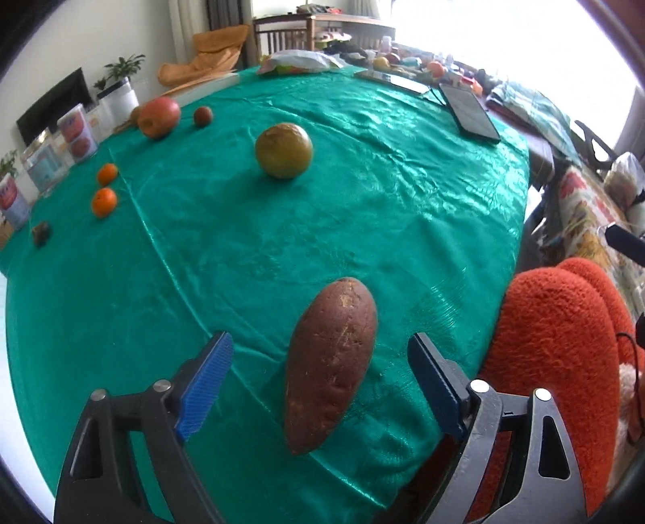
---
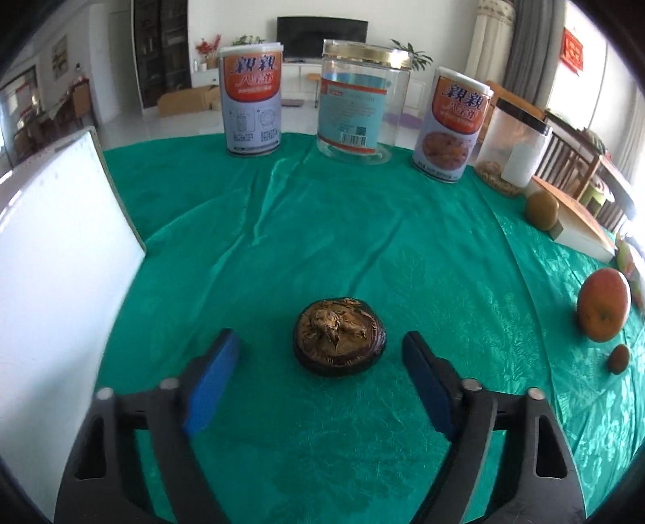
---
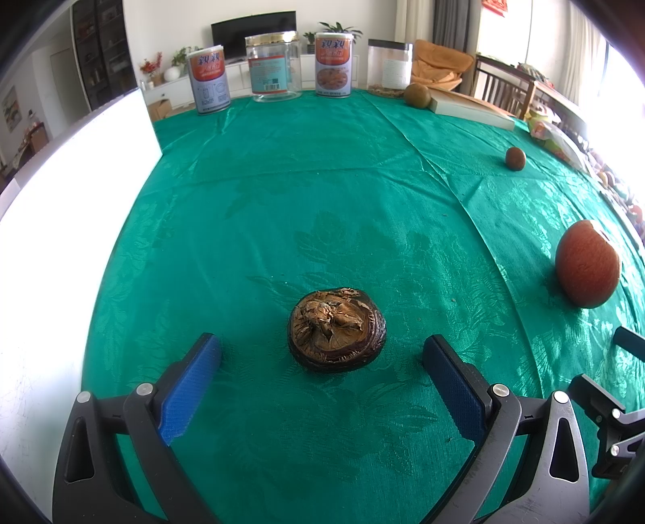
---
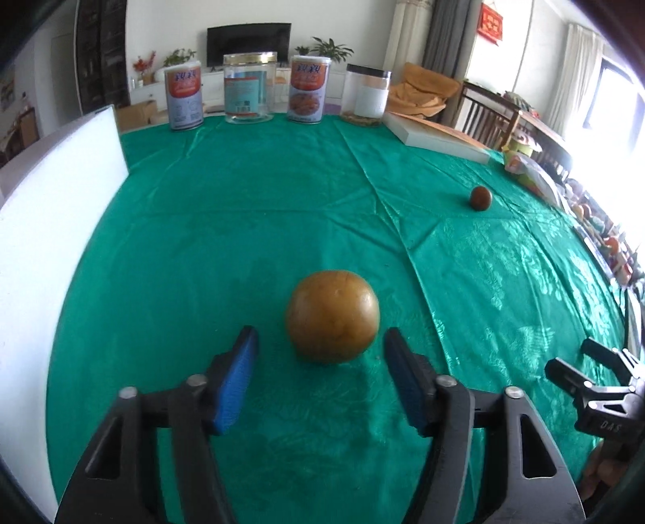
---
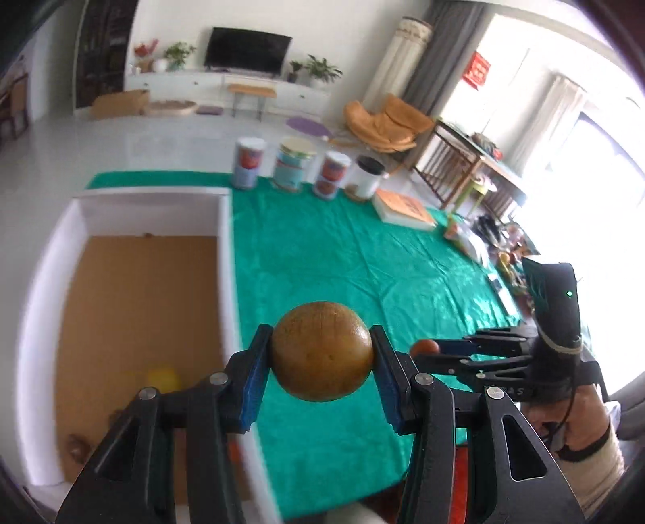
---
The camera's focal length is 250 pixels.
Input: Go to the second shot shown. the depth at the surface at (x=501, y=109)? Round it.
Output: 19 cm.
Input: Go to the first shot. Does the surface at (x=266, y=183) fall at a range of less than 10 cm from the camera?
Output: no
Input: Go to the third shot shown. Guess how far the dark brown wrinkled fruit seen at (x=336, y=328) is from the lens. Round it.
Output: It's roughly 9 cm from the lens.
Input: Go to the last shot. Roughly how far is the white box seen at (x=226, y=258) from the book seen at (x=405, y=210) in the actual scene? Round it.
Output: 57 cm or so.
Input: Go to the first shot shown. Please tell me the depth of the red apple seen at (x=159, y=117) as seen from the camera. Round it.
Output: The red apple seen at (x=159, y=117) sits about 25 cm away.
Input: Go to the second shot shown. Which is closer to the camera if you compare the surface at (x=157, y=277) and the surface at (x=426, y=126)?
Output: Pretty sure it's the surface at (x=157, y=277).
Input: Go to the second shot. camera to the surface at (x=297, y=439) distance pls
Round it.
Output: It's roughly 9 cm from the lens.
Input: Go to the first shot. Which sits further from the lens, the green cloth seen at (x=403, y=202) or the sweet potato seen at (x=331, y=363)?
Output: I'd go with the green cloth.
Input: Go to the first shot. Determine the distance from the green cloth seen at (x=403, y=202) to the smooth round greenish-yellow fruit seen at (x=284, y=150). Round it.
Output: Around 11 cm, point to point.
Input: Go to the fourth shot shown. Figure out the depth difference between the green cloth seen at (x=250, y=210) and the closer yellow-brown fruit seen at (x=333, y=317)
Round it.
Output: Looks like 10 cm.
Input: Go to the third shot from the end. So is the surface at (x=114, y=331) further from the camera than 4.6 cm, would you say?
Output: yes
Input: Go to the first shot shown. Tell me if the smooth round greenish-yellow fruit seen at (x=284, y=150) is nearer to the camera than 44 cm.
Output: yes
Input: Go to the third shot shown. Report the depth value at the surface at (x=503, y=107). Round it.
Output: That's 130 cm.
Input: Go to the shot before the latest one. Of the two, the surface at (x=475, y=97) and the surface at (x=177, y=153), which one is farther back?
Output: The surface at (x=475, y=97), it's more distant.
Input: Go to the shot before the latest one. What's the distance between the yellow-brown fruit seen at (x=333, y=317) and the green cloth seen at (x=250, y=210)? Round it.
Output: About 14 cm.
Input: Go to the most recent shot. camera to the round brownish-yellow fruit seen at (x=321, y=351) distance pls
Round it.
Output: The camera is 9 cm from the round brownish-yellow fruit seen at (x=321, y=351).
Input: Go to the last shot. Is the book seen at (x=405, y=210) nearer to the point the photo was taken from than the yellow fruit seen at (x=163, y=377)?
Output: no
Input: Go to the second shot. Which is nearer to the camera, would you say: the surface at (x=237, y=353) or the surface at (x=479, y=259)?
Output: Closer: the surface at (x=237, y=353)
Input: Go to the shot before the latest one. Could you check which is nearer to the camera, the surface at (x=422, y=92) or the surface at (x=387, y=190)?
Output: The surface at (x=387, y=190) is the nearer one.
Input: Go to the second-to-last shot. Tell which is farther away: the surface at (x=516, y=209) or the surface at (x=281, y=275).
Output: That's the surface at (x=516, y=209).
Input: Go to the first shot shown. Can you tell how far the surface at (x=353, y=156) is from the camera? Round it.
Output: Depth: 23 cm.
